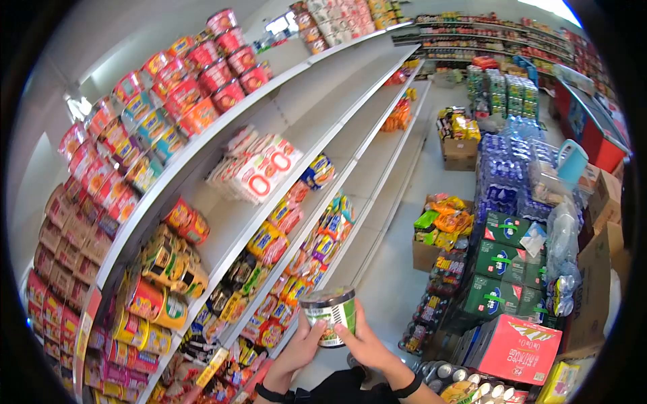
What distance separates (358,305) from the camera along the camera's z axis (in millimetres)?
392

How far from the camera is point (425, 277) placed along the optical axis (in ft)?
4.528

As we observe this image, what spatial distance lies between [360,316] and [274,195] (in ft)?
1.793

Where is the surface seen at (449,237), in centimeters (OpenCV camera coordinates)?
(75.3, 18.5, 104.1)

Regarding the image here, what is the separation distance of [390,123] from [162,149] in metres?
1.825

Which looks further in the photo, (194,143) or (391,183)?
(391,183)

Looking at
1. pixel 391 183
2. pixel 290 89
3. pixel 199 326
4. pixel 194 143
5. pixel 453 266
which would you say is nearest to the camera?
pixel 194 143

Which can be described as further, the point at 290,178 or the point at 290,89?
the point at 290,89

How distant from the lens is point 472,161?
1.733 meters

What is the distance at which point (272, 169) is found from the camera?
79.0 cm

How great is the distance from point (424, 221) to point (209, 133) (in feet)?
3.947

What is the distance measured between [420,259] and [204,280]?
1.313 m

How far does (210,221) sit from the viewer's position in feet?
3.127

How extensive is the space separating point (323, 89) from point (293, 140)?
22.43 inches

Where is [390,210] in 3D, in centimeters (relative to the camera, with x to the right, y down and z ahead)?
(63.1, 4.4, 181.6)

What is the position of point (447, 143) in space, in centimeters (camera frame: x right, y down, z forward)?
(126.4, -62.2, 173.8)

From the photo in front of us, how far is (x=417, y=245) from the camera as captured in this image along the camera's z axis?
121.8 centimetres

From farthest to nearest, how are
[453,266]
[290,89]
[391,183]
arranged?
[391,183], [290,89], [453,266]

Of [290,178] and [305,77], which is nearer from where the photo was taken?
[290,178]

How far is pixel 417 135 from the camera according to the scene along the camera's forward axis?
2290mm

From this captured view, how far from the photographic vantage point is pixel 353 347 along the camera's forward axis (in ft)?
1.029

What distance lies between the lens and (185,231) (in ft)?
2.425

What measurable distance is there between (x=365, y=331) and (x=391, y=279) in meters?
1.286
